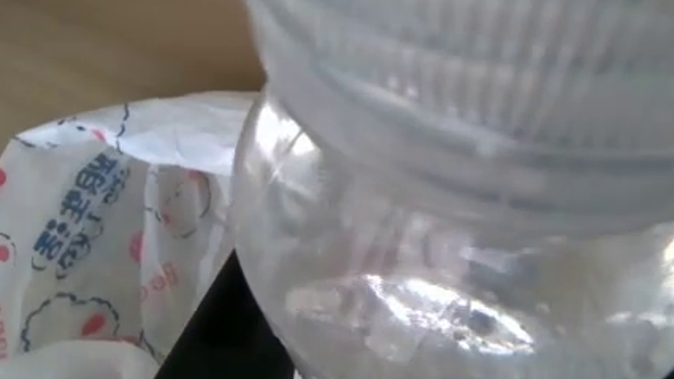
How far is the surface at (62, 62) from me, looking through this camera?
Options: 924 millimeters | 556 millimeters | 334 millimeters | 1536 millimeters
556 millimeters
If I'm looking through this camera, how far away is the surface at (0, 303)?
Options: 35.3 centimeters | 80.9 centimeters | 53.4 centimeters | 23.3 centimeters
35.3 centimeters
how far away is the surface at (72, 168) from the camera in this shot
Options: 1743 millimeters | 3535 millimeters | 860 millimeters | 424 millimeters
424 millimeters
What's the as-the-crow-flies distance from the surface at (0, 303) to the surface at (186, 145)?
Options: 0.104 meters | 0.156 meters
0.156 meters
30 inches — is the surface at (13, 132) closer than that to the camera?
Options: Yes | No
Yes
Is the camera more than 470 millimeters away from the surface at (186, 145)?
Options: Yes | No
No
